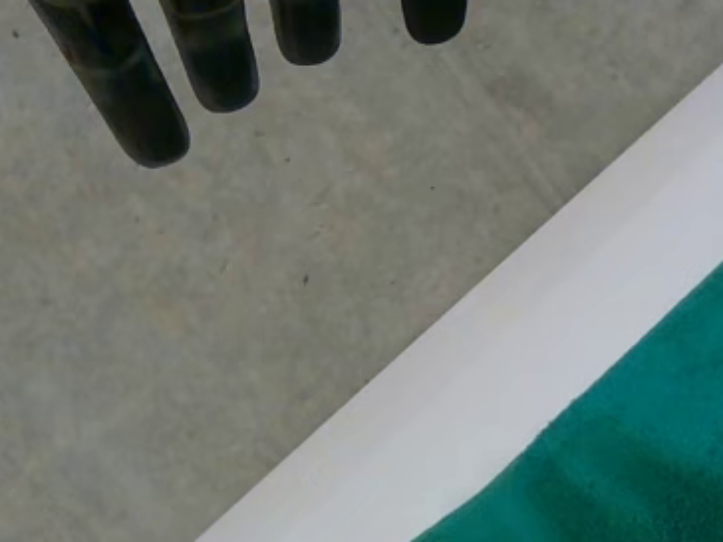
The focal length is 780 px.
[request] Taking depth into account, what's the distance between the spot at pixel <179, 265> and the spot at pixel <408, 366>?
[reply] 199mm.
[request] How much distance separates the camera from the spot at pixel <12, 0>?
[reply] 620mm.
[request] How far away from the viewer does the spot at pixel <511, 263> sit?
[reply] 649mm.
